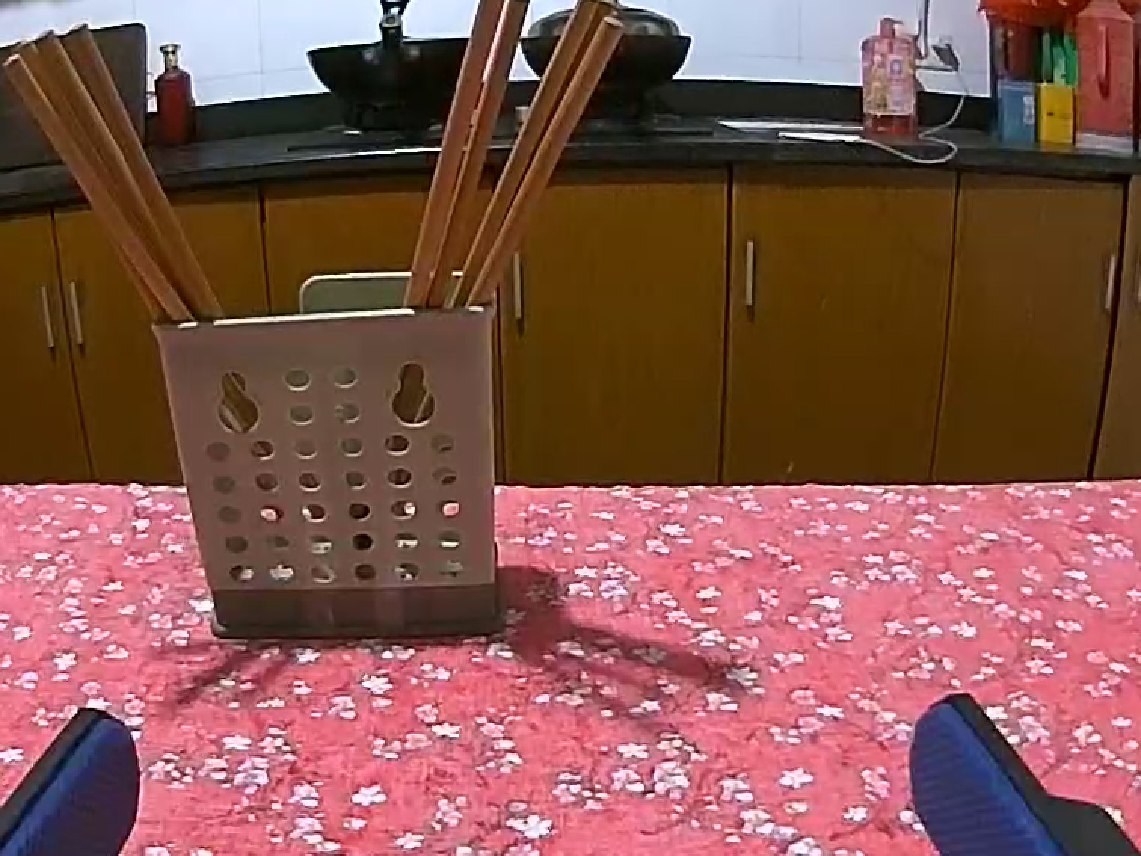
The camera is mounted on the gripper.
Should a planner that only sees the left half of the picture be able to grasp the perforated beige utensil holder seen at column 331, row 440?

yes

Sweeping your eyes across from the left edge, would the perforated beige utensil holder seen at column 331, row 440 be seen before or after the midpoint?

before

